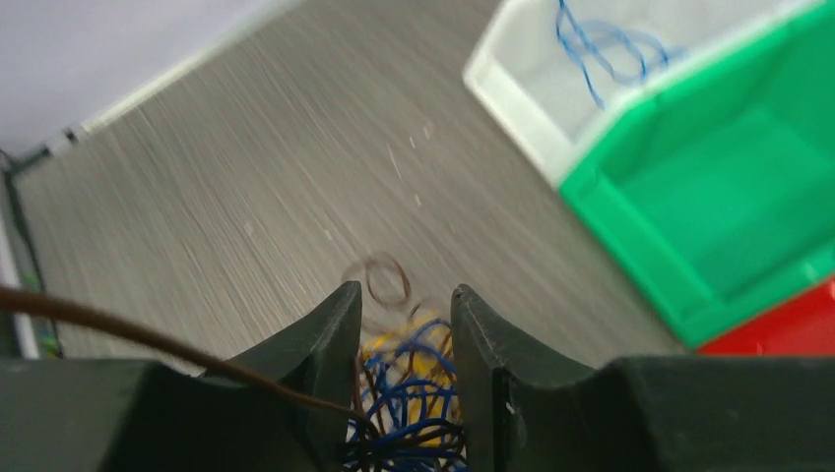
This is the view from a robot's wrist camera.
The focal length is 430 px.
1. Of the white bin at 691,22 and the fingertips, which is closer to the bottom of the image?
The fingertips
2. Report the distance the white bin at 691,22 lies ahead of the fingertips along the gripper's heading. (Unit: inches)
Around 9.8in
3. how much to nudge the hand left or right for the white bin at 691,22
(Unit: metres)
Right: 0.215m
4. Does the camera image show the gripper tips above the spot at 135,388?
Yes
